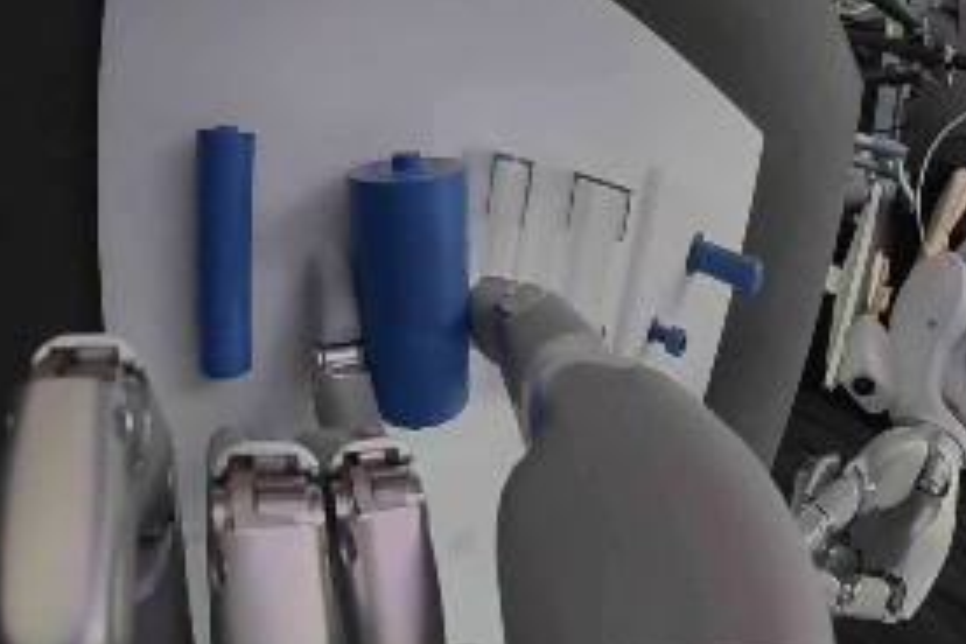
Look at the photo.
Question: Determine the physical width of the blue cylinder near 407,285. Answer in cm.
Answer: 3.1 centimeters wide.

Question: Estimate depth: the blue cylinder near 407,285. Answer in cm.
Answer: It's 12.0 centimeters away.

